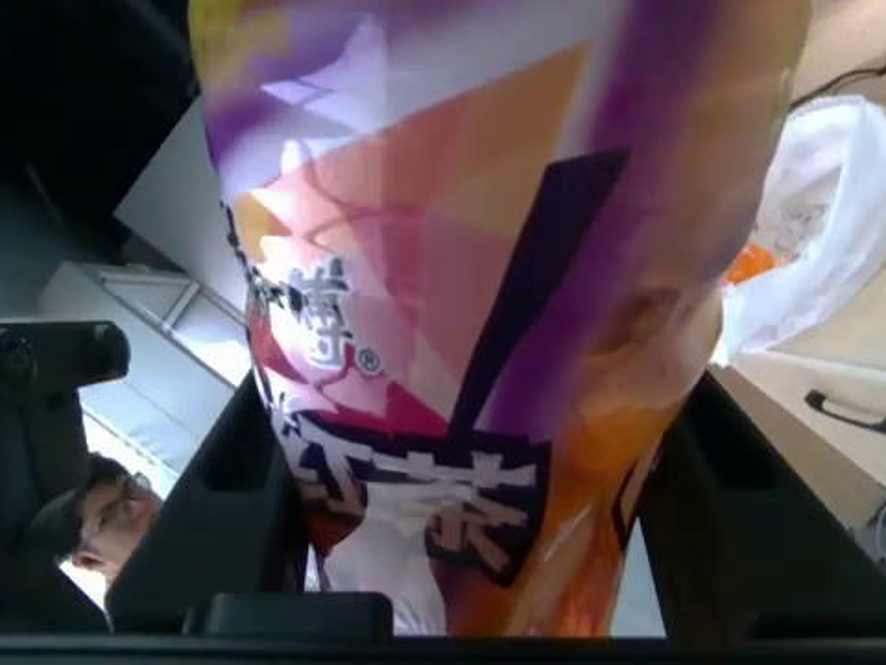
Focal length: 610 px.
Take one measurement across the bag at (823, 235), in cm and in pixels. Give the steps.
Physical size ~ 25.4 cm
Edges: (784, 340), (874, 103)
Size in pixels = sqrt((874 - 784)**2 + (340 - 103)**2) = 254 px
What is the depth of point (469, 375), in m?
0.065
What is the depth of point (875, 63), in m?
0.848
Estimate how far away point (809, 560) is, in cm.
6.8
